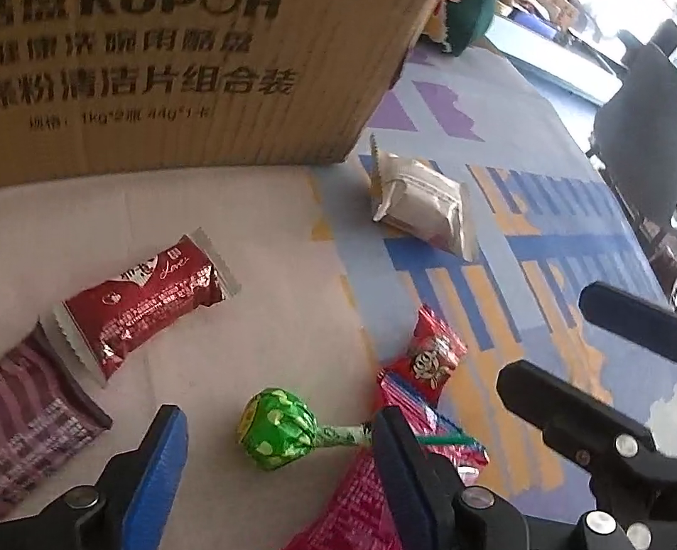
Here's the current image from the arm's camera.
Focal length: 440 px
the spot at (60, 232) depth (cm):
14.9
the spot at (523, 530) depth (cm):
6.6
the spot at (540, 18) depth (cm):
196.5
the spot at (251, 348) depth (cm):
15.6
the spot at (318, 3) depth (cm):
13.0
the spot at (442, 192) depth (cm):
20.3
